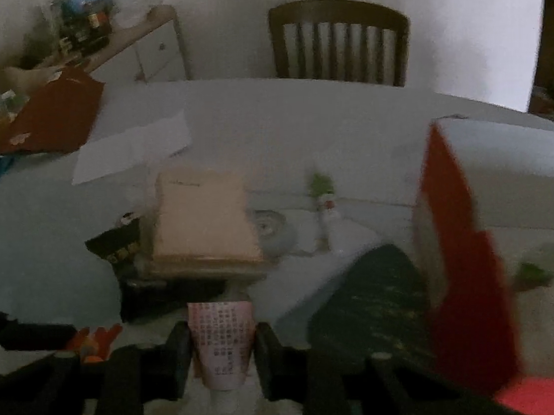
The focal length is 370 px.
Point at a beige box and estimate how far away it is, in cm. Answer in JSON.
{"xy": [205, 223], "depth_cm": 27.7}
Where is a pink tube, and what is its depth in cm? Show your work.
Position in the image: (221, 342)
Opposite edges: (221, 302), (224, 390)
Size in pixels = sqrt((224 - 221)**2 + (390 - 302)**2) = 88 px
True size ~ 3.3 cm
Distance from the camera = focal length * true size / size in pixels = 370 * 3.3 / 88 = 13.9 cm
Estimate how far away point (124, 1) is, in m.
1.012
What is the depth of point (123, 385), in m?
0.075
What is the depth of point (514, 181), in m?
0.245
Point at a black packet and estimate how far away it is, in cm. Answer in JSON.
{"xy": [118, 248], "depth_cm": 28.5}
